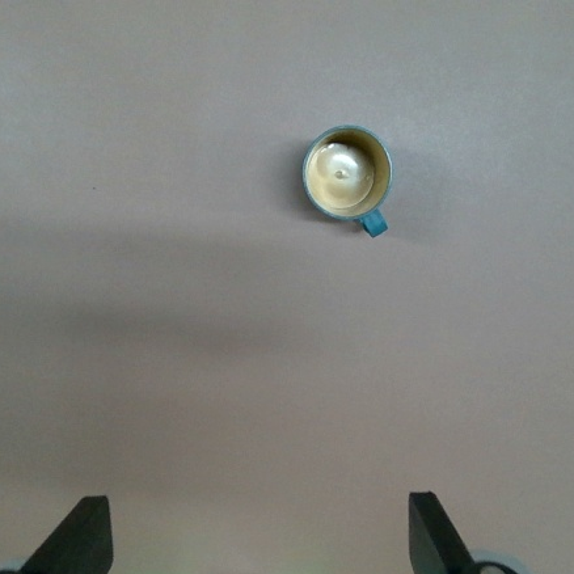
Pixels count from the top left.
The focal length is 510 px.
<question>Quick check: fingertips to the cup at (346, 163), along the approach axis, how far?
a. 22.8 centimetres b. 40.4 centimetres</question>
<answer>b</answer>
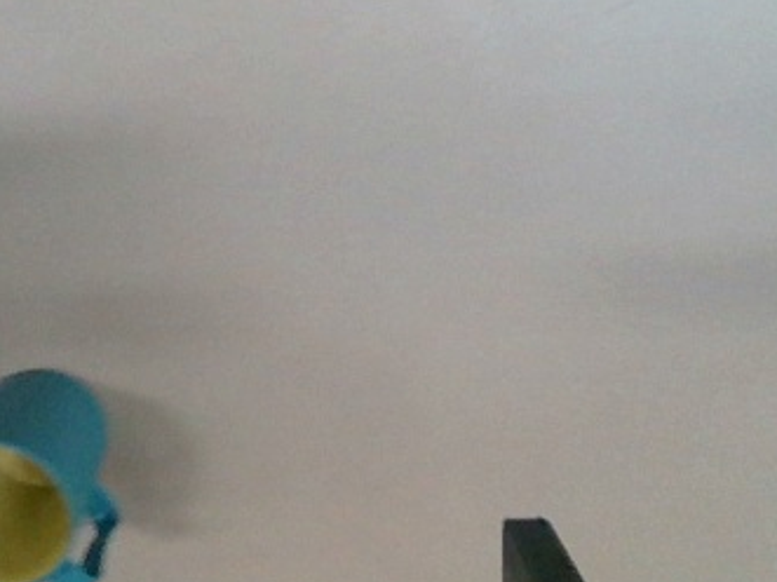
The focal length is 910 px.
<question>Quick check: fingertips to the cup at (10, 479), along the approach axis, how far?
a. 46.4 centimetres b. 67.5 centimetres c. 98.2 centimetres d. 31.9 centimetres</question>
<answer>d</answer>
